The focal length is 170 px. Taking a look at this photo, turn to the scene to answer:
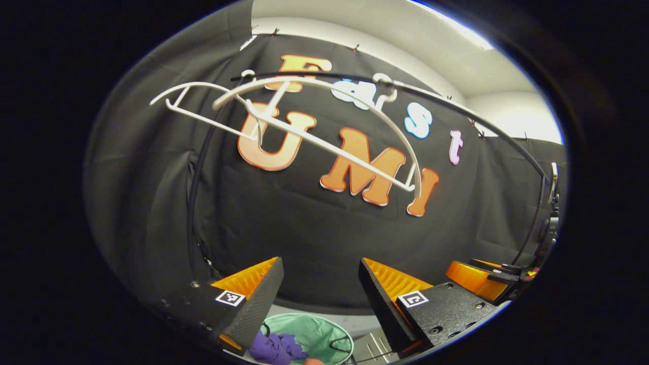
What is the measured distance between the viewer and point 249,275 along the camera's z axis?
0.321 feet

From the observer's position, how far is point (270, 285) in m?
0.102

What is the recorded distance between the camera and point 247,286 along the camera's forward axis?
0.268ft
